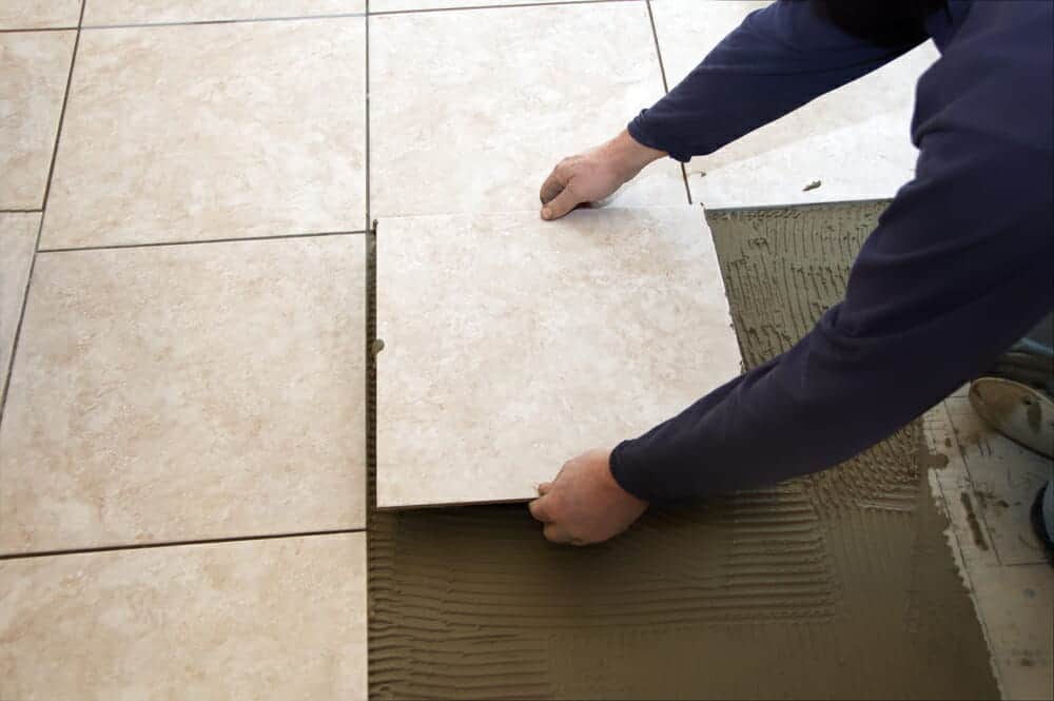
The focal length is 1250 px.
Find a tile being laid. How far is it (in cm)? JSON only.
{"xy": [538, 342], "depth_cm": 139.3}
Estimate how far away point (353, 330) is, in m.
1.46
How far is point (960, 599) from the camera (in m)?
1.32
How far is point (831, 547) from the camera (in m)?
1.34
